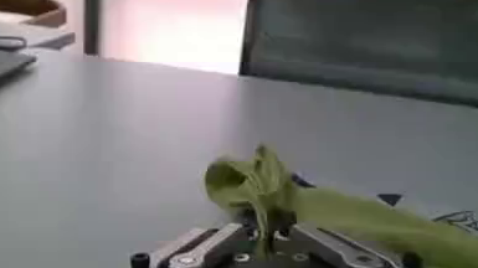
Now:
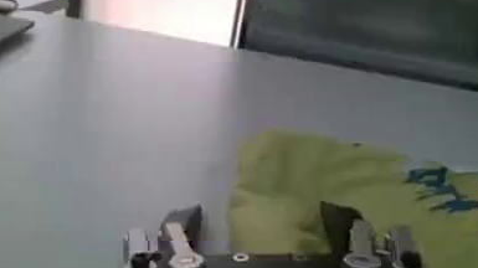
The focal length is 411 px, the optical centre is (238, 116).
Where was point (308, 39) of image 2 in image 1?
[311, 63]
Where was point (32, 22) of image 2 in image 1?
[34, 58]
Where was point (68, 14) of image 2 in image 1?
[86, 50]
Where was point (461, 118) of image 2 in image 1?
[441, 130]
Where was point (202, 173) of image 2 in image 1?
[165, 182]
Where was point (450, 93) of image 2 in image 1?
[437, 108]
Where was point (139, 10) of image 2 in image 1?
[152, 44]
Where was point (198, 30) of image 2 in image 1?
[208, 60]
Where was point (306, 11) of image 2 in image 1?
[311, 37]
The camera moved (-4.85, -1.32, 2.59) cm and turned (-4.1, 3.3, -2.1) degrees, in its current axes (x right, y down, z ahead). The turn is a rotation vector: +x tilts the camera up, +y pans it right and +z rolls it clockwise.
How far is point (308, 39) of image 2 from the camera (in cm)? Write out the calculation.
Same point in image 1: (311, 63)
Lens distortion: small
Without the rotation = (311, 63) rotated by (4.1, -3.3, 2.1) degrees = (290, 36)
Disparity in x = 290 - 308 = -18 px
Pixels from centre = 290 - 238 = 52 px
Depth = (focal length * move right - pixels from centre * move ahead) / disparity = (411 * (-4.85) - 52 * 2.59) / (-18) = (-1993.35 - 134.68) / (-18) = -2128.03 / (-18) = 118.2 cm
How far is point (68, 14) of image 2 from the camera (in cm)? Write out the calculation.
Same point in image 1: (86, 50)
Lens distortion: small
Without the rotation = (86, 50) rotated by (4.1, -3.3, 2.1) degrees = (59, 11)
Disparity in x = 59 - 68 = -9 px, too small to triangulate
Depth by eye ~ 174.3 cm
